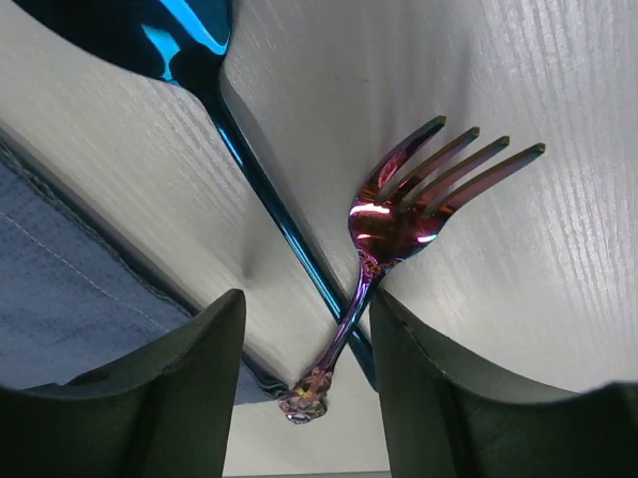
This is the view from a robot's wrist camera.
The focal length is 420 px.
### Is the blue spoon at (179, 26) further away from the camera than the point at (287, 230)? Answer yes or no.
No

